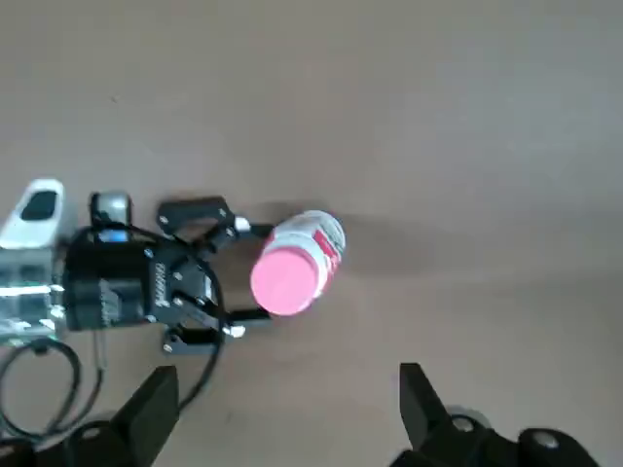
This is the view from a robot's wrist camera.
the cap near [283, 280] lateral offset from the fingertips (centimetres; count right as positive) = -0.9
fingertip advance needed to reach the cap near [283, 280] (centimetres) = 6.6
Wrist image vertical direction from the gripper's centerline for the cap near [283, 280] = up
